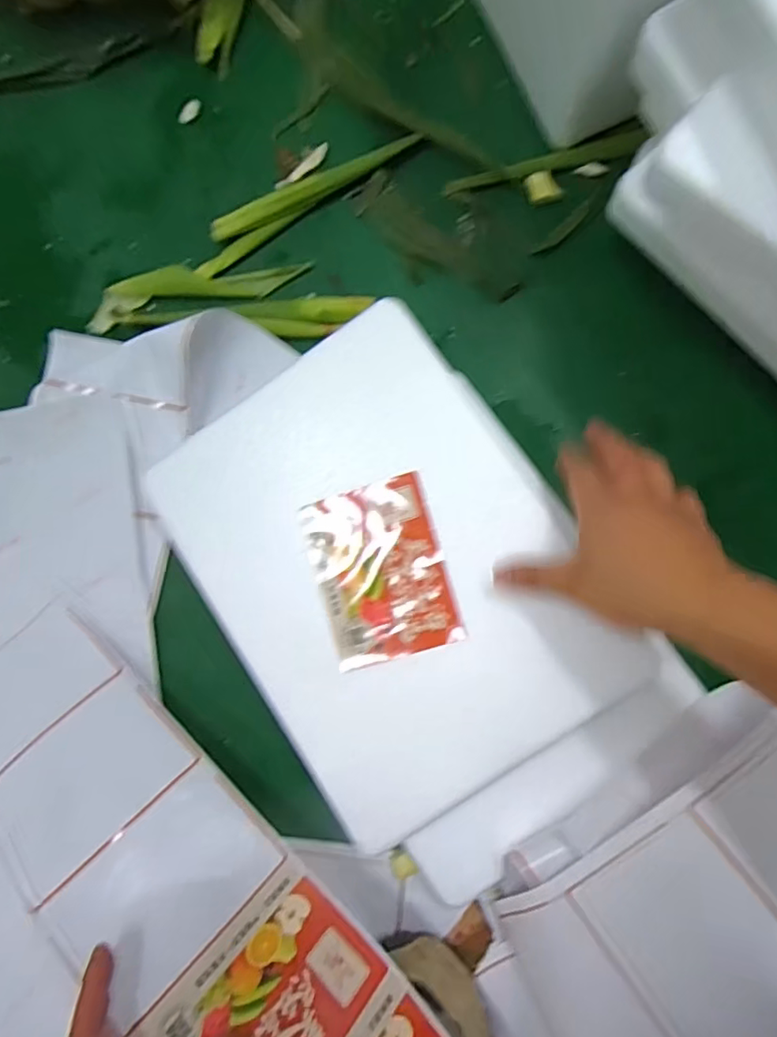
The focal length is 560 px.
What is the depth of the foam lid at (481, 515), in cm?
41.9
